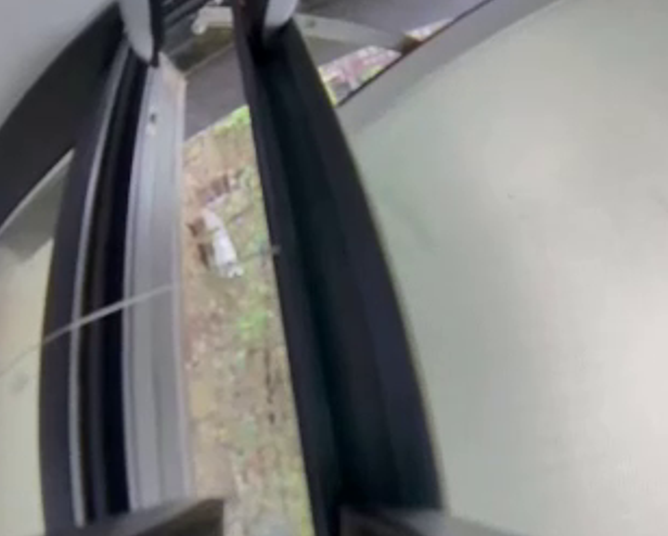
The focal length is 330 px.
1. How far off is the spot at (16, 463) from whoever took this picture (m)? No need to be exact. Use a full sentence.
The spot at (16, 463) has a depth from the camera of 0.39 m.
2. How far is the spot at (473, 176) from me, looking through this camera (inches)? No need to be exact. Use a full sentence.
From the viewpoint of this photo, the spot at (473, 176) is 16 in away.
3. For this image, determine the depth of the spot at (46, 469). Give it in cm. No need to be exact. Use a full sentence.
Relative to the camera, the spot at (46, 469) sits at a depth of 13 cm.
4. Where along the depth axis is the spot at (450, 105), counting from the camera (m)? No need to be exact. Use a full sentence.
In camera coordinates, the spot at (450, 105) has a depth of 0.46 m.
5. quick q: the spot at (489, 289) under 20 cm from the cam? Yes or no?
No.
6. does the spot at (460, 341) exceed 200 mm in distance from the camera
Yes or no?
Yes.
